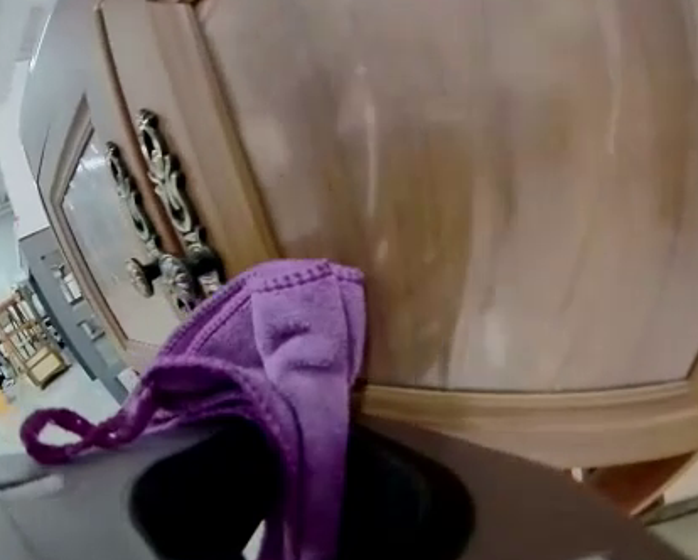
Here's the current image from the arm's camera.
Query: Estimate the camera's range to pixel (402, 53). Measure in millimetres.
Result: ~56 millimetres
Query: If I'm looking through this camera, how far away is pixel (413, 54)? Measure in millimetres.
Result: ~55 millimetres
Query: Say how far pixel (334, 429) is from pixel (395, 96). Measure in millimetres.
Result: ~101 millimetres
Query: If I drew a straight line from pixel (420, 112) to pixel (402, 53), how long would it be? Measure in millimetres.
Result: ~17 millimetres
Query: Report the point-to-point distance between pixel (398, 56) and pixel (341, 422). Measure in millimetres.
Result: ~109 millimetres
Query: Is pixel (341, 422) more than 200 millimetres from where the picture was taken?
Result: No
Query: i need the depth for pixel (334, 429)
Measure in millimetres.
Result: ~74 millimetres
